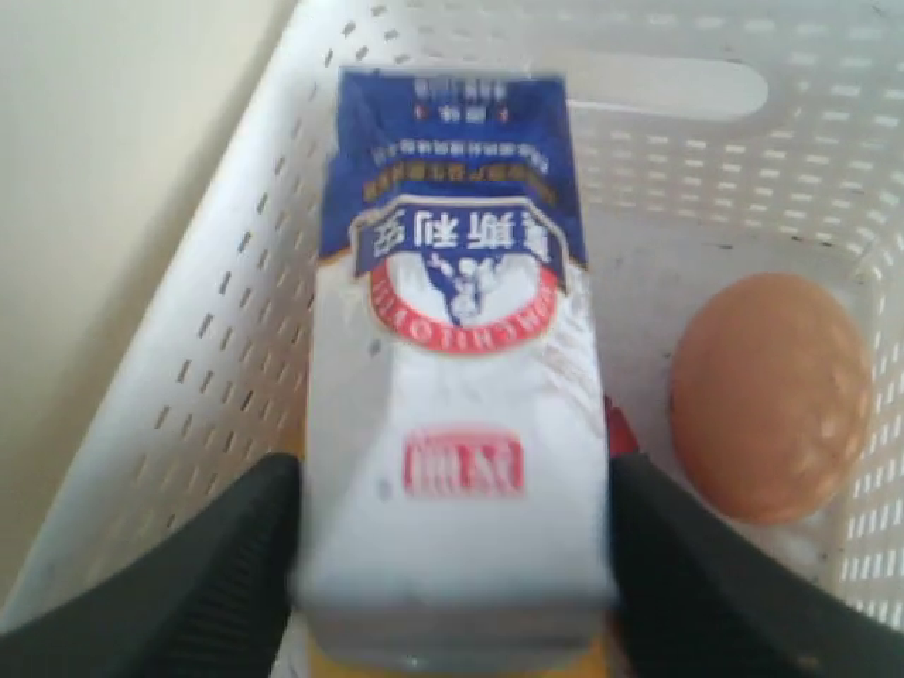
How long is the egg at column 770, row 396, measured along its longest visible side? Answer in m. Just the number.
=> 0.057
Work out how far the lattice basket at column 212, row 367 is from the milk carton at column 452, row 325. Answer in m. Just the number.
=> 0.068
